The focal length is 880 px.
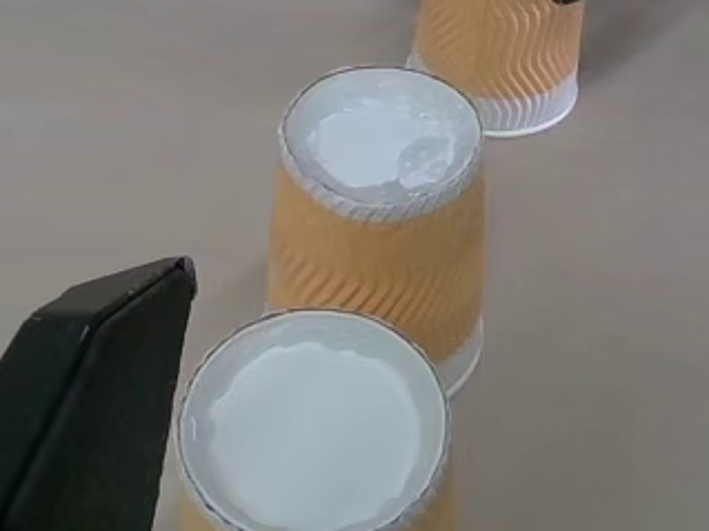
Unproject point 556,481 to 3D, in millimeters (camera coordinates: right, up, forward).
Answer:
(58, -61, 250)

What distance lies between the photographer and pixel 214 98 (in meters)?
0.356

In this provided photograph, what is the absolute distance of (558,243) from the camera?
30.9 centimetres

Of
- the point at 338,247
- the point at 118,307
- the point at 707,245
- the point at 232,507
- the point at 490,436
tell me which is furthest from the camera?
the point at 707,245

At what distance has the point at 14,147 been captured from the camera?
337 mm

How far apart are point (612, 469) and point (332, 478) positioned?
12.1cm

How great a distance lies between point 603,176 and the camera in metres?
0.332

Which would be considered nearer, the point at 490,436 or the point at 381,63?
the point at 490,436

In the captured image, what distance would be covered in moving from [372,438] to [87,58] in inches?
10.35

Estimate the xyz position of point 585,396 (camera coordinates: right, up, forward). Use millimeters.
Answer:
(71, -40, 268)

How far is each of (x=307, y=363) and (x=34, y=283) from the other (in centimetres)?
15.3

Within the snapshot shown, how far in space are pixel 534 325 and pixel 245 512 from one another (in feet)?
0.494

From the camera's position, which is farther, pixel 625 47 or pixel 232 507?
pixel 625 47

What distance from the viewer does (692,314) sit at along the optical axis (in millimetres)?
289

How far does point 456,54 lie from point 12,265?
17.5 cm

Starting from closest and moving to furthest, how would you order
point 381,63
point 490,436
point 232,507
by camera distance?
point 232,507, point 490,436, point 381,63

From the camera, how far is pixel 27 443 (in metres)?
0.066

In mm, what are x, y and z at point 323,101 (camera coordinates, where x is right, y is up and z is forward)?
(-8, 43, 227)

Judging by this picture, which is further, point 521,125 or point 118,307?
point 521,125

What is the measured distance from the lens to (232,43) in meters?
0.380

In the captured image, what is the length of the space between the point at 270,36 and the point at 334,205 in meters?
0.197

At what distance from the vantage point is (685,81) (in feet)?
1.216

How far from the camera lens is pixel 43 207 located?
12.49 inches
